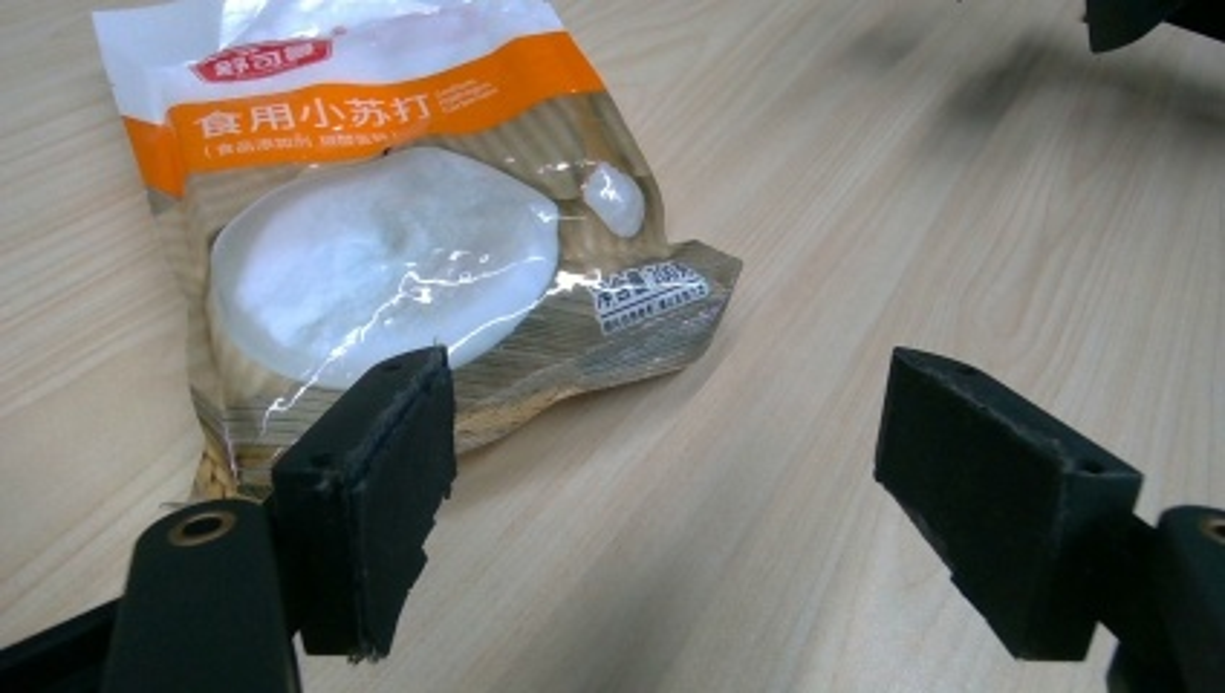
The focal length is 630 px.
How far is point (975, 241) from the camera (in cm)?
22.3
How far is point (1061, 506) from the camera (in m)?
0.067
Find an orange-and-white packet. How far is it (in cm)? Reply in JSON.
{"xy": [394, 166], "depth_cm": 18.6}
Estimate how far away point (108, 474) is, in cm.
14.6
